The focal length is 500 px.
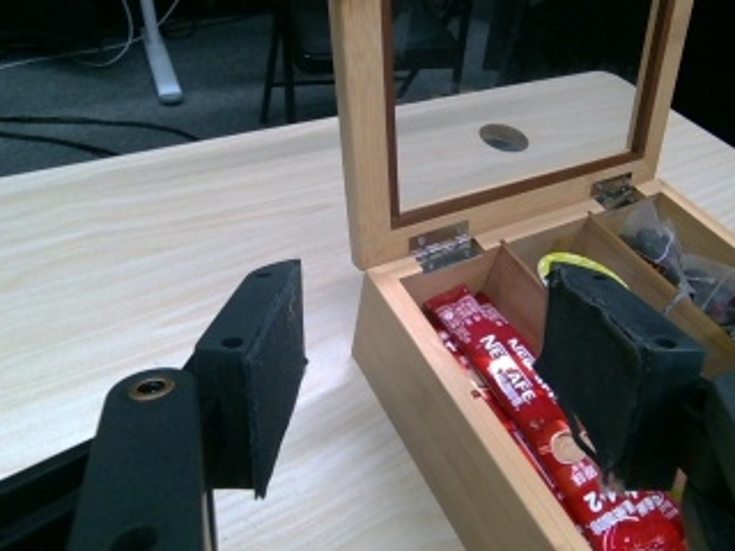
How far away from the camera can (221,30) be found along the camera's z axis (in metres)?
2.024

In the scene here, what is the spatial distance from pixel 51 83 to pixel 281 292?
1.921 m

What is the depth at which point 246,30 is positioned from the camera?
2054 millimetres

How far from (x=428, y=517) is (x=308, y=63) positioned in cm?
103.9

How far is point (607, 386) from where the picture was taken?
3.09 inches

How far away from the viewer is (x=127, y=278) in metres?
0.319

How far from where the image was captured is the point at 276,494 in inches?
9.49

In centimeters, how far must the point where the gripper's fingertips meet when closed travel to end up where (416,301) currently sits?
15.4

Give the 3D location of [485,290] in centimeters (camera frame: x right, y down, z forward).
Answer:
(6.9, 0.9, 28.8)

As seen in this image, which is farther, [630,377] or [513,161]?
[513,161]

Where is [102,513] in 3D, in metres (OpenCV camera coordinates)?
(-0.026, 0.023, 0.049)

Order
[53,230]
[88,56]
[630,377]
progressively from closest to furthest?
[630,377] < [53,230] < [88,56]

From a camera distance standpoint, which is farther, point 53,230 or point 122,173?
point 122,173

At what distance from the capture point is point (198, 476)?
0.054m

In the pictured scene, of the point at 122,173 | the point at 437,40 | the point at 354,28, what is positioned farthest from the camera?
the point at 122,173

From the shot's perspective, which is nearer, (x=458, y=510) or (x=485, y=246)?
(x=458, y=510)

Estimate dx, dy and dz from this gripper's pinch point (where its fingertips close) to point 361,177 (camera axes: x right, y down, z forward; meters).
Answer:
(-0.016, -0.051, 0.115)

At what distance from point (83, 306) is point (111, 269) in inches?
1.23

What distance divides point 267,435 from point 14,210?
359 millimetres

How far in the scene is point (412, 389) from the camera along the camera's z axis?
9.30 inches

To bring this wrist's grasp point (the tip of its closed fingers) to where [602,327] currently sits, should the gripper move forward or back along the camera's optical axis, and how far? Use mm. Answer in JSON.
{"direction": "back", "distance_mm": 32}

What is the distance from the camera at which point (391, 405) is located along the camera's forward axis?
26.6 cm

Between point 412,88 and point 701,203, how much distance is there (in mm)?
367

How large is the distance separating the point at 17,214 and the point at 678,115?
2.167ft

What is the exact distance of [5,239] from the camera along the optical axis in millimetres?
330

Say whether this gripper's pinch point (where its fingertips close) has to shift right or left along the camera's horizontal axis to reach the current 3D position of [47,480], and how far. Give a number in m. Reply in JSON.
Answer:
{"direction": "left", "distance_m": 0.054}

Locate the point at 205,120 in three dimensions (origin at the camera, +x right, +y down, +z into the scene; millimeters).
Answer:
(-506, -485, 1567)
